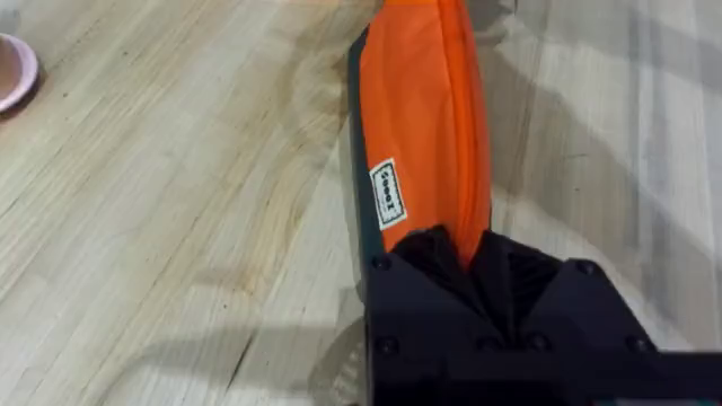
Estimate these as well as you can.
Between the bag seen at [429, 134] and the surface at [331, 263], what's the distance?
Options: 1 in | 2 in | 4 in
4 in
Pick the nearer of the bag seen at [429, 134] and the surface at [535, 219].
Options: the bag seen at [429, 134] | the surface at [535, 219]
the bag seen at [429, 134]
Say whether the surface at [557, 27] is located less than 31 in from the camera that shot this.
Options: Yes | No
Yes
Find the distance between the surface at [376, 174] and the surface at [247, 151].
Options: 5 in | 3 in | 2 in
5 in
In this picture, how far from the camera is the surface at [376, 174]?
Options: 13 in | 19 in | 6 in | 8 in
8 in
If you measured from the camera, would the surface at [139, 60] or the surface at [89, 161] be closer?
Options: the surface at [139, 60] | the surface at [89, 161]
the surface at [89, 161]
